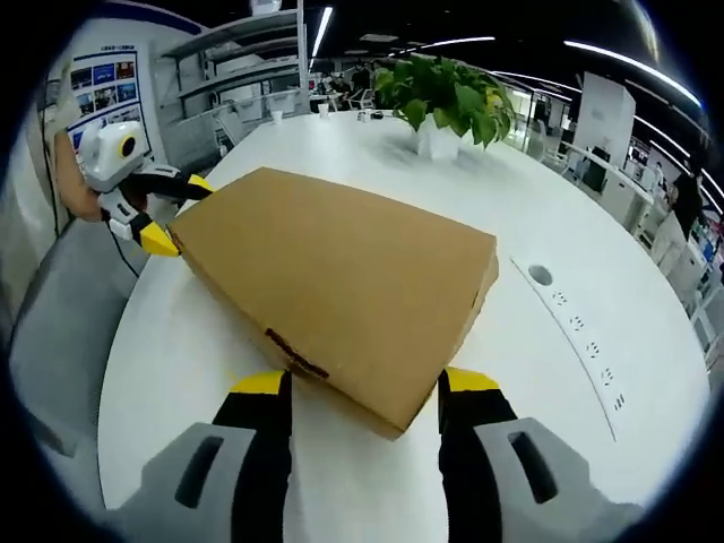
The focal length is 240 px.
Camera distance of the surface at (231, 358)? 0.189 m
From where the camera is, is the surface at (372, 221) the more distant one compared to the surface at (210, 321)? No
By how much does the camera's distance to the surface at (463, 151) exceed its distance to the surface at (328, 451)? 0.520 m
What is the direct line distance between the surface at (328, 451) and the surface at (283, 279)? 0.130 m
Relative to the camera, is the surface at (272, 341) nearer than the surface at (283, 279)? Yes
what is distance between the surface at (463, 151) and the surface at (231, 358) 0.793 m
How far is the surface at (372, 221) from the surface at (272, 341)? 0.111 m
